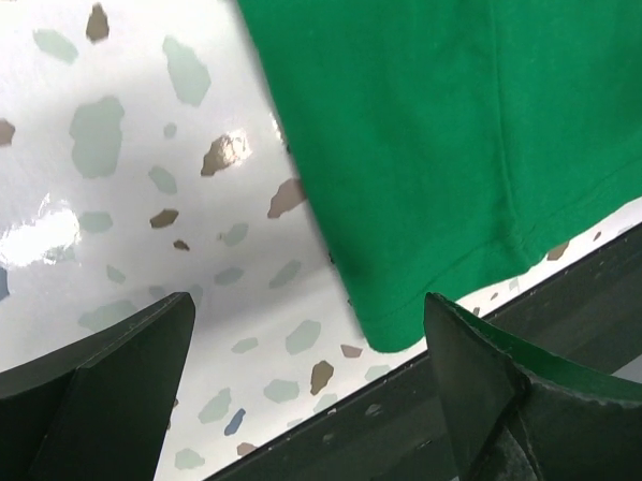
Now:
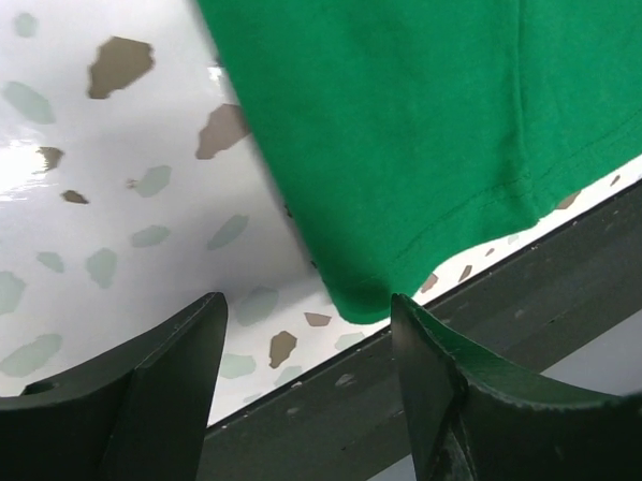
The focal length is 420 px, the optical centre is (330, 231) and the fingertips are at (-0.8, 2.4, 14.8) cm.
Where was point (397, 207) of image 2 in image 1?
[416, 255]
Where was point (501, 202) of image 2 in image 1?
[499, 253]
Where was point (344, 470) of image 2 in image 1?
out of view
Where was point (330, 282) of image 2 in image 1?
[362, 316]
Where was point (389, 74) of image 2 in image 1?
[406, 157]
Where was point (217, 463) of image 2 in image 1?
out of view
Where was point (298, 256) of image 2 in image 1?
[338, 295]
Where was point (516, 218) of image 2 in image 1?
[512, 265]
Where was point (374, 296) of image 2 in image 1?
[399, 328]
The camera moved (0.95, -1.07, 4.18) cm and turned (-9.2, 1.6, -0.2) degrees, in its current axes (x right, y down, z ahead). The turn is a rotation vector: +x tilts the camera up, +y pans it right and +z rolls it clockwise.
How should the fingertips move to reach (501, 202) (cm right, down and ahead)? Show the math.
In image 1: (499, 253)
Lens distortion: small, but the shift is too small to rely on once the turn is undone
Depth by eye: about 16.7 cm
Right of the camera = (x - centre x) * depth / focal length = (501 - 330) * 16.7 / 420 = 6.8 cm
Down from the camera = (y - centre y) * depth / focal length = (202 - 231) * 16.7 / 420 = -1.2 cm
From the fingertips = (right, down, depth) - fingertips = (6.8, -1.2, 16.7) - (-0.8, 2.4, 14.8) = (7.6, -3.6, 1.9) cm
Between the fingers? no
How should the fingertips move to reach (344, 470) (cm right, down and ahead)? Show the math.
In image 1: out of view, so can't triangulate
Depth by eye: about 23.4 cm
Right of the camera: about 0.8 cm
Down from the camera: about 13.5 cm
From the fingertips = (right, down, depth) - fingertips = (0.8, 13.5, 23.4) - (-0.8, 2.4, 14.8) = (1.6, 11.1, 8.6) cm
Between the fingers? no
